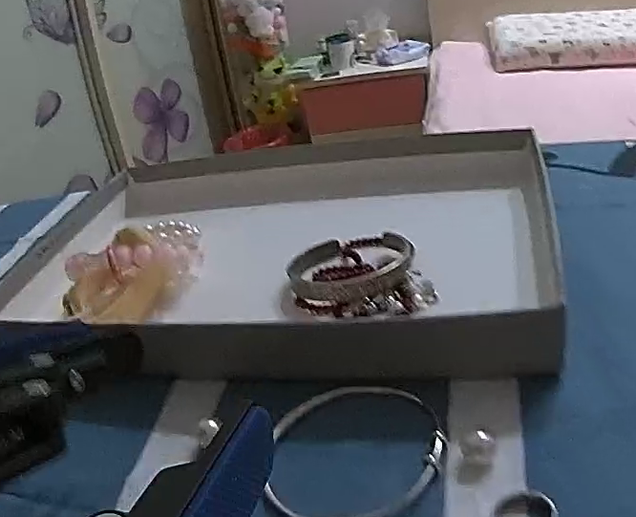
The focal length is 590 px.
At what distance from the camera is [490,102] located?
147.0 cm

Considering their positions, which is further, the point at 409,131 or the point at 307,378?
the point at 409,131

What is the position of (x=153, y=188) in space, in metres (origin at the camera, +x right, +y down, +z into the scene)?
(-0.137, -0.055, 0.470)

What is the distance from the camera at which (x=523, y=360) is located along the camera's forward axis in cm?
22.1

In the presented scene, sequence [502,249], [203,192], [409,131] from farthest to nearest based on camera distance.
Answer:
1. [409,131]
2. [203,192]
3. [502,249]

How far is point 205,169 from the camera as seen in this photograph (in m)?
0.456

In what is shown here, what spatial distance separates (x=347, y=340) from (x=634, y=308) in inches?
5.30

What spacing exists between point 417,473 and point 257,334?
0.287ft

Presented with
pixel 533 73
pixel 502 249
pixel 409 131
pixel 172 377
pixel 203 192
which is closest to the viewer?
pixel 172 377

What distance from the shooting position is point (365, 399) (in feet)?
0.784

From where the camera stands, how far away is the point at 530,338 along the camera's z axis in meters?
0.214

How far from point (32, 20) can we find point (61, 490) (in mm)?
1467

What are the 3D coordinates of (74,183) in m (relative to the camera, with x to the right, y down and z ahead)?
(-0.688, -0.197, 1.534)

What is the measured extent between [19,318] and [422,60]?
1.851 meters

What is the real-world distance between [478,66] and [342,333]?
174.3 centimetres

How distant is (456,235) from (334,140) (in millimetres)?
1797

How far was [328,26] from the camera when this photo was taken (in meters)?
2.213

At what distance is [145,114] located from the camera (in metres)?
1.846

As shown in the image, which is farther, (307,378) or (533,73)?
(533,73)

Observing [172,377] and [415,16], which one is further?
[415,16]

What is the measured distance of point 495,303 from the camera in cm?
27.3

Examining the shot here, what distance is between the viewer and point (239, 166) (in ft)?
1.463

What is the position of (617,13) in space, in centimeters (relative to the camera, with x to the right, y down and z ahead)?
(101.1, -87.4, 174.7)
